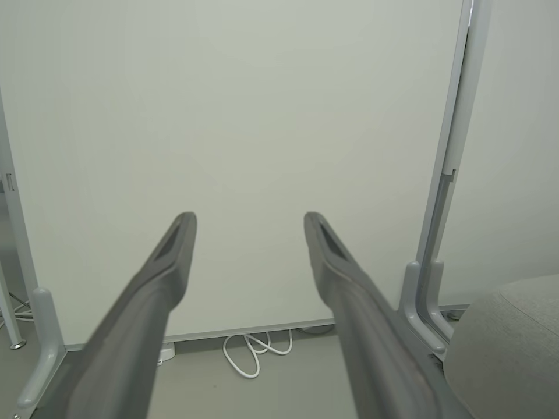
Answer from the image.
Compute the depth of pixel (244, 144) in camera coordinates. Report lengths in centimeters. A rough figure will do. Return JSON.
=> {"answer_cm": 62}
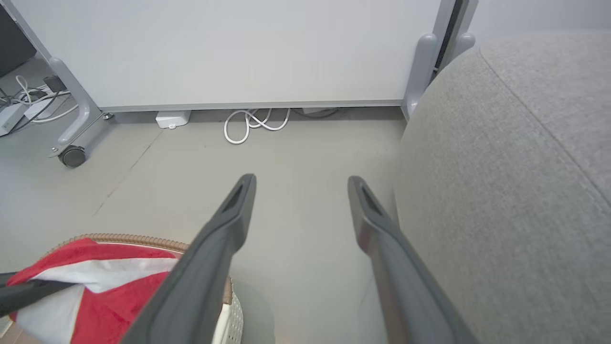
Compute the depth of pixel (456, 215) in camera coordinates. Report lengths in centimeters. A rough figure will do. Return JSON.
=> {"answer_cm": 19}
